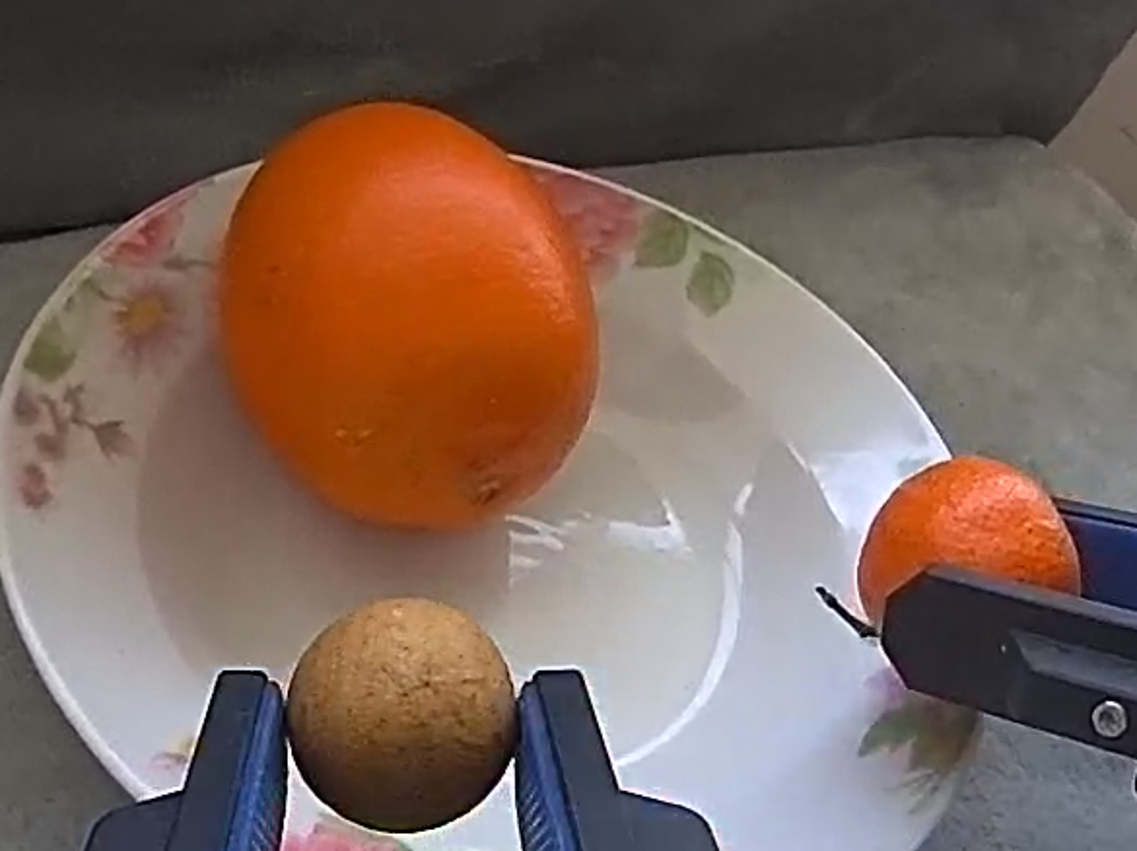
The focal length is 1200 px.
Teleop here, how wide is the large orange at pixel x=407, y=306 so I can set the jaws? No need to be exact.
0.06 m
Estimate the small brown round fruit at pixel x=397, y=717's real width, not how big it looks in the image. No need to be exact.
0.02 m
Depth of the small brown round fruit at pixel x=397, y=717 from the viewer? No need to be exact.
0.11 m
